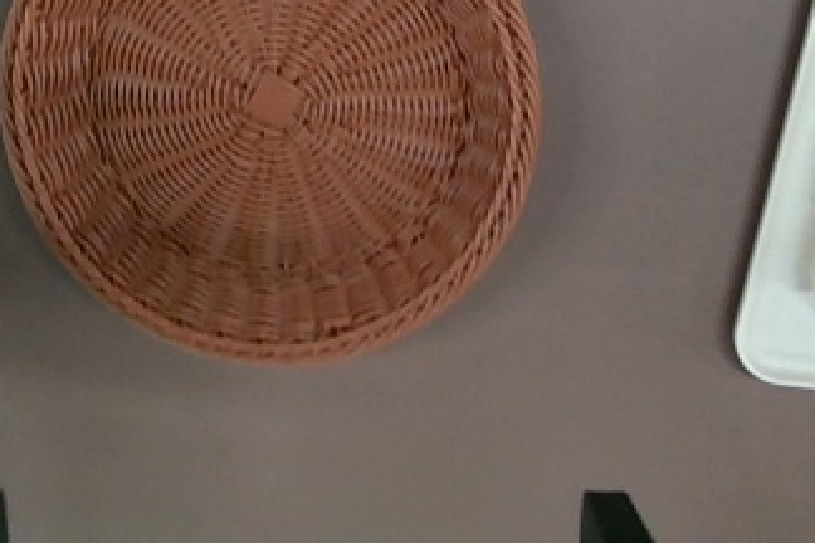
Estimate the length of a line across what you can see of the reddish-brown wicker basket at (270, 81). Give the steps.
Physical span ~ 29.1 cm
Edge pixels: (1, 95), (539, 95)
Span in pixels = 539 - 1 = 538 px
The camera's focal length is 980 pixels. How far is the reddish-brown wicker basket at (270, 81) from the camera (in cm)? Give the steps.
Depth = focal length * physical span / span in pixels = 980 * 29.1 / 538 = 53.0 cm
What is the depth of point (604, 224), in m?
0.59
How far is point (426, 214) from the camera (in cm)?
57.0
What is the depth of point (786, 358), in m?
0.61
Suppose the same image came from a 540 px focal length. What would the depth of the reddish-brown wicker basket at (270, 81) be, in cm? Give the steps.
Depth = focal length * physical span / span in pixels = 540 * 29.1 / 538 = 29.2 cm
